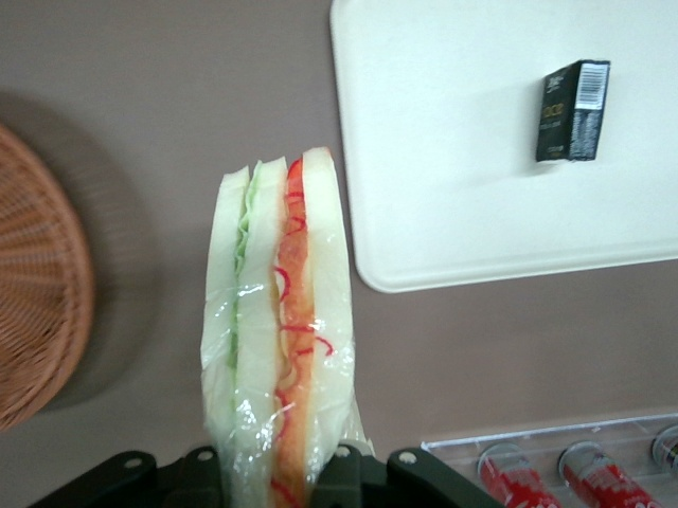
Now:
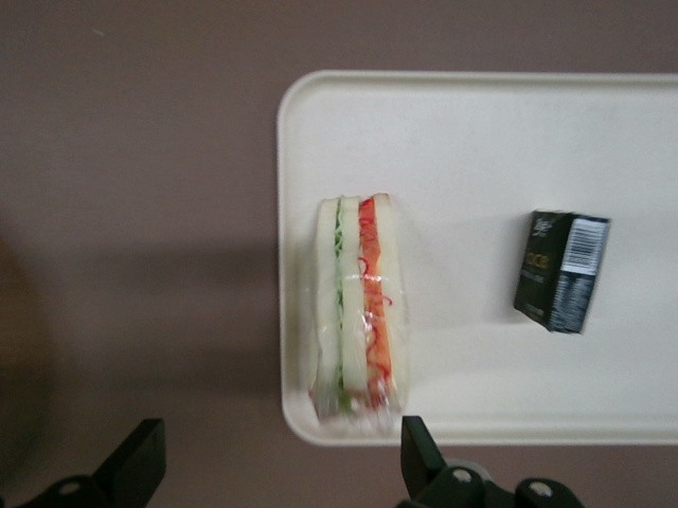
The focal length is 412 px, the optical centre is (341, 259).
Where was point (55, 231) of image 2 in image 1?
[152, 141]
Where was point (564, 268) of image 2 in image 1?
[577, 106]
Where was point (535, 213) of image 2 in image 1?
[547, 76]
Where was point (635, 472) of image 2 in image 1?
[643, 288]
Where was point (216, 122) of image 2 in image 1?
[277, 29]
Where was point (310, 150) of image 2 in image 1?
[358, 45]
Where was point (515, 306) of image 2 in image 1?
[537, 158]
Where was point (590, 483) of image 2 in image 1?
[609, 302]
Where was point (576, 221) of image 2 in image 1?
[584, 66]
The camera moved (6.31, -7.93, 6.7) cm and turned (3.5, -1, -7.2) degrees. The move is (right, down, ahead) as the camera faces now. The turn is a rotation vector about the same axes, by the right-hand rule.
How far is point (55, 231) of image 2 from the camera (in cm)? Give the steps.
Same point in image 1: (152, 141)
Lens distortion: small
Without the rotation = (152, 141) rotated by (-3.5, 1, 7.2) degrees = (178, 147)
Disparity in x = 178 - 55 = 123 px
Pixels from centre = 178 - 341 = -163 px
Depth = (focal length · move right - pixels from centre · move ahead) / disparity = (412 · 6.31 - (-163) · 6.7) / 123 = (2599.72 - (-1092.1)) / 123 = 3691.82 / 123 = 30.0 cm
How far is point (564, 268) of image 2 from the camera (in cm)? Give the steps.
Same point in image 1: (577, 106)
Lens distortion: small
Without the rotation = (577, 106) rotated by (-3.5, 1, 7.2) degrees = (598, 163)
Disparity in y = 163 - 268 = -105 px
Pixels from centre = 163 - 259 = -96 px
Depth = (focal length · move down - pixels from centre · move ahead) / disparity = (412 · (-7.93) - (-96) · 6.7) / (-105) = (-3267.16 - (-643.2)) / (-105) = -2623.96 / (-105) = 25.0 cm
